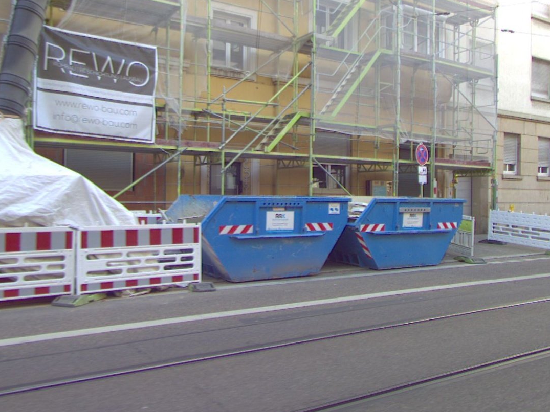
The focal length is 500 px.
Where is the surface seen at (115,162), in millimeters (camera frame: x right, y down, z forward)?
(-3887, -1022, 12010)

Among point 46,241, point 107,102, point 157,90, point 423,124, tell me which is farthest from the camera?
point 423,124

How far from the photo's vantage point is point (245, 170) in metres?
14.2

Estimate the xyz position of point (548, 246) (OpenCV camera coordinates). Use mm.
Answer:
(7911, 1113, 15335)

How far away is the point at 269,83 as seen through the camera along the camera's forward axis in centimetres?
1444

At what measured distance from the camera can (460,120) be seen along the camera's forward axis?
1641 cm

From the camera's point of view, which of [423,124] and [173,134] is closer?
[173,134]

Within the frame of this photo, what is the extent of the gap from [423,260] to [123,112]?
761 cm

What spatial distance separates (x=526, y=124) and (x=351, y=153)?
38.2 ft

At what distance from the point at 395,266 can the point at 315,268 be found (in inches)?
72.9

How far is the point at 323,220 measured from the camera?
407 inches

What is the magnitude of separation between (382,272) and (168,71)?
276 inches

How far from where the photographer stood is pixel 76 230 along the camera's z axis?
716cm

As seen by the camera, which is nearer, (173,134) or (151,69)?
(151,69)

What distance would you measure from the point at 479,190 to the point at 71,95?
53.4ft

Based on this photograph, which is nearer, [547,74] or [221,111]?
[221,111]

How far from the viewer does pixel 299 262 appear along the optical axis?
1006 centimetres

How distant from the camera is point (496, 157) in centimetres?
2071

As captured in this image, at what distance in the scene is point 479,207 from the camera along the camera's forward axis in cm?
2042

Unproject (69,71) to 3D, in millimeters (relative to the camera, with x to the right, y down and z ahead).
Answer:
(-3973, -2488, 9392)

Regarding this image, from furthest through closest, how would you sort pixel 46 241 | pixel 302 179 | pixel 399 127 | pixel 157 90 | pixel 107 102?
pixel 399 127, pixel 302 179, pixel 157 90, pixel 107 102, pixel 46 241

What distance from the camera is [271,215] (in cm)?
952

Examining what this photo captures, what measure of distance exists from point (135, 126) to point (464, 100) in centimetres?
1093
